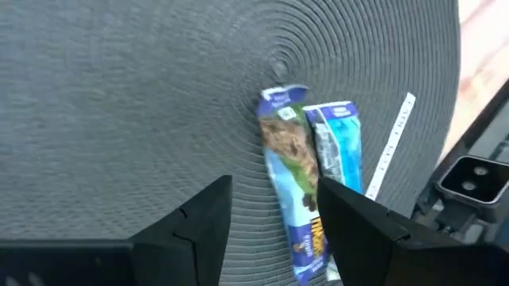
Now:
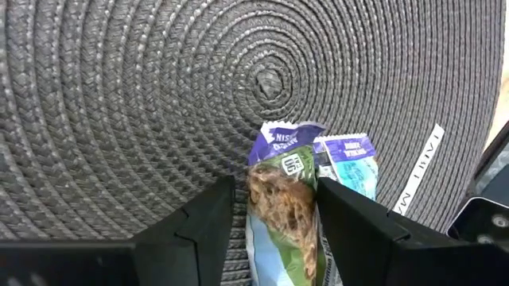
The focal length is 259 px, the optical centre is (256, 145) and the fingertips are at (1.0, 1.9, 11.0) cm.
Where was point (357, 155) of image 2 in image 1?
[344, 115]
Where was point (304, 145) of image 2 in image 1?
[295, 102]
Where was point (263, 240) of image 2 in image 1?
[278, 165]
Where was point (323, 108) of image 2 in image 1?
[318, 84]
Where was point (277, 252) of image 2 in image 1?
[289, 172]
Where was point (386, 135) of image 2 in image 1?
[369, 102]
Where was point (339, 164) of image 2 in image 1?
[330, 121]
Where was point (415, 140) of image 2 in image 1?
[392, 105]
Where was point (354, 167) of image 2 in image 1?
[341, 123]
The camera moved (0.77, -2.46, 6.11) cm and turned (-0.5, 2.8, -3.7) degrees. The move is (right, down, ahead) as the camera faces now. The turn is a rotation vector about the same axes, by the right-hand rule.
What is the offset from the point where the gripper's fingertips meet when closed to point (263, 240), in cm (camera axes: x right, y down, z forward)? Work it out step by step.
Match in image 1: (278, 165)
Lens distortion: small
With the camera's turn undone = (278, 165) rotated by (0.5, -2.8, 3.7) degrees = (264, 164)
Shift in y = 164 − 240 = -76 px
Pixels from centre = 164 − 145 = 19 px
Depth = (focal length × move down − pixels from centre × move ahead) / shift = (259 × (-2.46) − 19 × 6.11) / (-76) = (-637.14 − 116.09) / (-76) = -753.23 / (-76) = 9.9 cm
Right of the camera = (x − centre x) × depth / focal length = (263 − 256) × 9.9 / 259 = 0.3 cm
Down from the camera = (y − centre y) × depth / focal length = (240 − 145) × 9.9 / 259 = 3.6 cm
Offset = (right, down, depth) − fingertips = (0.3, 3.6, 9.9) − (1.0, 1.9, 11.0) = (-0.7, 1.7, -1.1) cm
Between the fingers? maybe
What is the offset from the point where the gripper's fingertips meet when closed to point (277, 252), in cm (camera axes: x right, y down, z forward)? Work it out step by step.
Match in image 1: (289, 172)
Lens distortion: small
With the camera's turn undone = (289, 172) rotated by (0.5, -2.8, 3.7) degrees = (274, 171)
Shift in y = 171 − 252 = -81 px
Pixels from centre = 171 − 145 = 26 px
Depth = (focal length × move down − pixels from centre × move ahead) / shift = (259 × (-2.46) − 26 × 6.11) / (-81) = (-637.14 − 158.86) / (-81) = -796 / (-81) = 9.8 cm
Right of the camera = (x − centre x) × depth / focal length = (277 − 256) × 9.8 / 259 = 0.8 cm
Down from the camera = (y − centre y) × depth / focal length = (252 − 145) × 9.8 / 259 = 4.0 cm
Offset = (right, down, depth) − fingertips = (0.8, 4.0, 9.8) − (1.0, 1.9, 11.0) = (-0.2, 2.1, -1.2) cm
Between the fingers? maybe
